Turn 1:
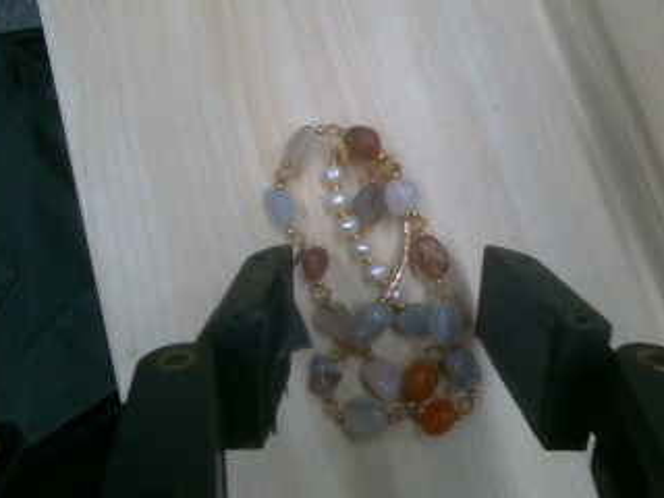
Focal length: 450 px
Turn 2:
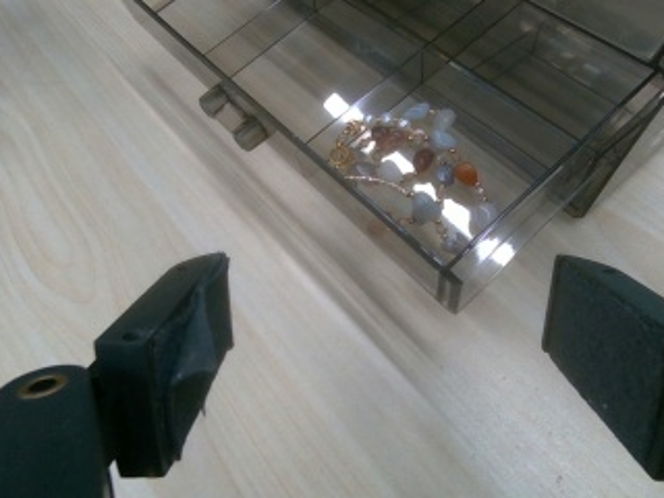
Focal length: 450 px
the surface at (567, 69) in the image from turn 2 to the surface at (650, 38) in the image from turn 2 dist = 0.112 metres.
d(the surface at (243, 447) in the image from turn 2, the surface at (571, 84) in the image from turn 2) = 0.227 metres.
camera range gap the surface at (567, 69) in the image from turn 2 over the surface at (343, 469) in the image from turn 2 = 0.079 metres.
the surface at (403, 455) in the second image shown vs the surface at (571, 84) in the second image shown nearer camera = The surface at (403, 455) in the second image shown.
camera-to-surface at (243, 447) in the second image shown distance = 0.157 metres.
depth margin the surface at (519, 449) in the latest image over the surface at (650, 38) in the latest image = 0.022 metres.
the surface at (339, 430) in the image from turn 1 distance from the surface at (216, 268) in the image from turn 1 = 0.050 metres.
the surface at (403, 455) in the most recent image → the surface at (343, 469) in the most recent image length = 0.021 metres.
